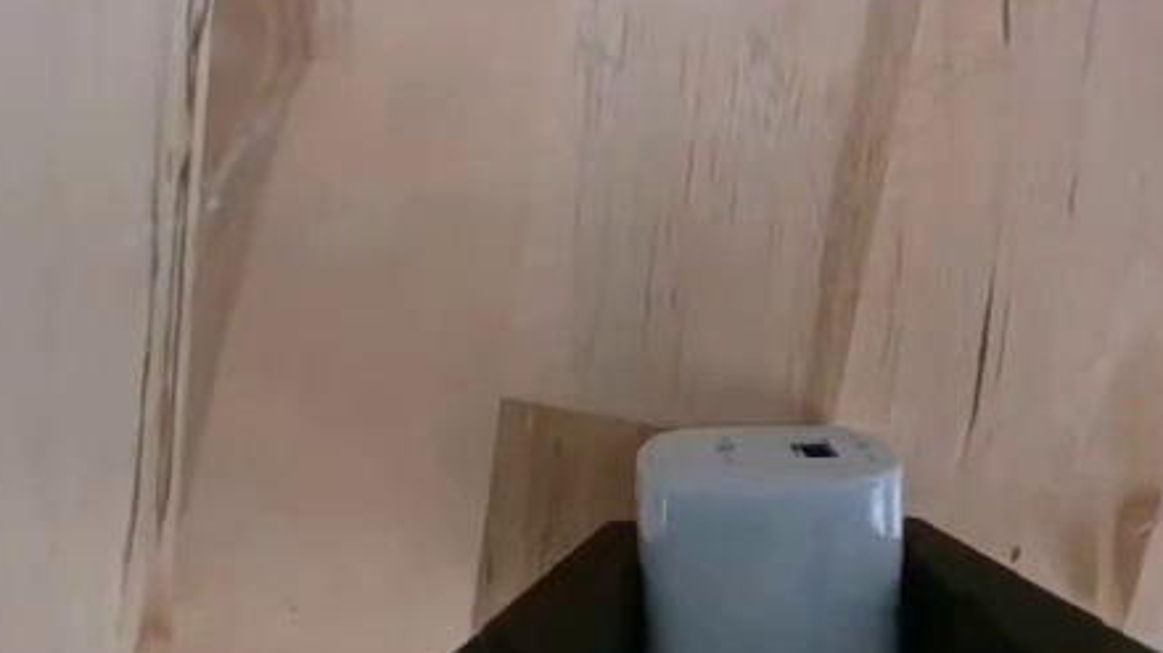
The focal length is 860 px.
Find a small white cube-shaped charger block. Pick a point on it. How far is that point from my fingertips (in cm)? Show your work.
Where the fingertips would meet: pixel (784, 554), depth: about 10.9 cm
Small white cube-shaped charger block: pixel (770, 601), depth: about 8.8 cm
Forward = object depth - fingertip depth = 8.8 - 10.9 = -2.1 cm
Right of the fingertips: about -0.3 cm
Down from the fingertips: about 0.1 cm
Straight-line distance = sqrt(forward^2 + right^2 + down^2) = sqrt((-2.1)^2 + (-0.3)^2 + 0.1^2) = 2.1 cm
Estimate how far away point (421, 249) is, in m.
0.12
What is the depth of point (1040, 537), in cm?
11.5
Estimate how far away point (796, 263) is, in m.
0.11
